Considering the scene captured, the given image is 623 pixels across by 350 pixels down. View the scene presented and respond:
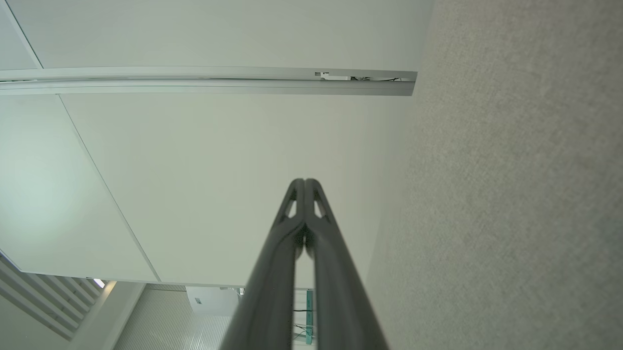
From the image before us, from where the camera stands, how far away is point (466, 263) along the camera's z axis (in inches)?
8.25

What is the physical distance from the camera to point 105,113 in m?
0.692

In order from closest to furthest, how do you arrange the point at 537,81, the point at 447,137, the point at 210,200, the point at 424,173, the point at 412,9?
the point at 537,81 < the point at 447,137 < the point at 424,173 < the point at 412,9 < the point at 210,200

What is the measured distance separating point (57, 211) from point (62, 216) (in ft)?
0.077

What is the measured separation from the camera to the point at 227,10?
0.548 metres

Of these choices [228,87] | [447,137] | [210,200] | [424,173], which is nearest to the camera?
[447,137]

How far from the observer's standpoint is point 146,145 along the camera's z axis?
2.463ft

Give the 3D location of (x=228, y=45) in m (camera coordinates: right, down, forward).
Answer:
(-0.206, -0.321, 0.595)

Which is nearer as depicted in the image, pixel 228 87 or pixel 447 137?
pixel 447 137

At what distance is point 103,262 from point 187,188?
2.046 ft

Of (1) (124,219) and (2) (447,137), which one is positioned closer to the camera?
(2) (447,137)

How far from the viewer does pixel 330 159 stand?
775mm

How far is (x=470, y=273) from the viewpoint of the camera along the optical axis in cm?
20.2

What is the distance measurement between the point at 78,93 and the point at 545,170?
97.7cm

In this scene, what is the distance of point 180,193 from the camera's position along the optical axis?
855 mm

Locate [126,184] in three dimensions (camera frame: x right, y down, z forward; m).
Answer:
(-0.648, 0.034, 0.833)

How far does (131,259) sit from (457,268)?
49.57 inches

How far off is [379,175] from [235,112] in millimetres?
483

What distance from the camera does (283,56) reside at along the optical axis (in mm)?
609

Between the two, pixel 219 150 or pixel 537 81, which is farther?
pixel 219 150

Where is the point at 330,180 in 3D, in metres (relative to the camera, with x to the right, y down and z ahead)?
(0.062, 0.016, 0.819)

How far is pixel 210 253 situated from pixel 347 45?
3.063 feet

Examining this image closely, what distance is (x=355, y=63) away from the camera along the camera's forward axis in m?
0.613
